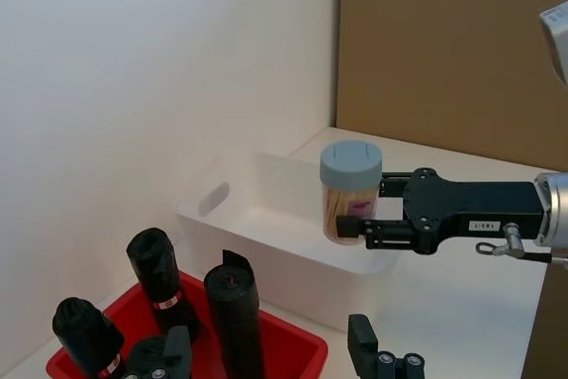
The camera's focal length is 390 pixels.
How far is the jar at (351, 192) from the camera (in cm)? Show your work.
True size ≈ 4.3 cm
Endpoints: (323, 192), (377, 192)
Size in the image = 377 - 323 = 54 px
Depth = focal length · true size / size in the image = 390 · 4.3 / 54 = 31.1 cm
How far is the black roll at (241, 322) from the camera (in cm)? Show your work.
True size ≈ 3.9 cm
Endpoints: (216, 329), (258, 319)
Size in the image = √((258 - 216)² + (329 - 319)²) = 43 px
Depth = focal length · true size / size in the image = 390 · 3.9 / 43 = 35.4 cm
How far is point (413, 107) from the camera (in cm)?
83.7
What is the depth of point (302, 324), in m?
0.494
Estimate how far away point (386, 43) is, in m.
0.809
